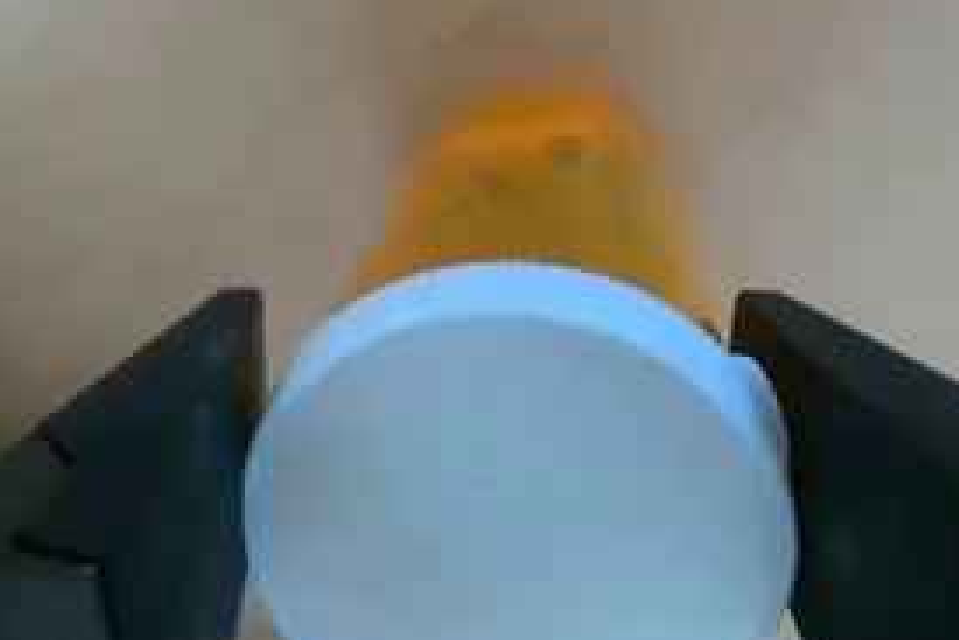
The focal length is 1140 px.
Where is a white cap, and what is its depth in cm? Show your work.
Pixel: (519, 526)
Edge pixels: (246, 510), (789, 510)
Size in the image = 789 - 246 = 543 px
Real size ≈ 4.3 cm
Distance = focal length · real size / size in the image = 1140 · 4.3 / 543 = 9.0 cm
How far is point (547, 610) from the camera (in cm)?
9.3
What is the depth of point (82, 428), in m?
0.076
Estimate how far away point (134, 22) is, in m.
0.158
